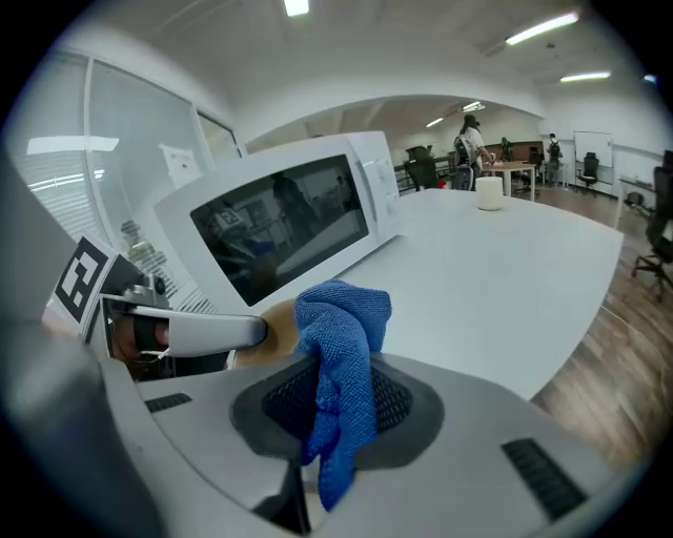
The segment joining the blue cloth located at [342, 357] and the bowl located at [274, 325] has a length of 3.2 inches.
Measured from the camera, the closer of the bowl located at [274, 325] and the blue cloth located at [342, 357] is the blue cloth.
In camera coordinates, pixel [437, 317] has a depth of 6.5 inches.
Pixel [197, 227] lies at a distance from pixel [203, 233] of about 0.5 inches.
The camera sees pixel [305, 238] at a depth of 10.3 inches.
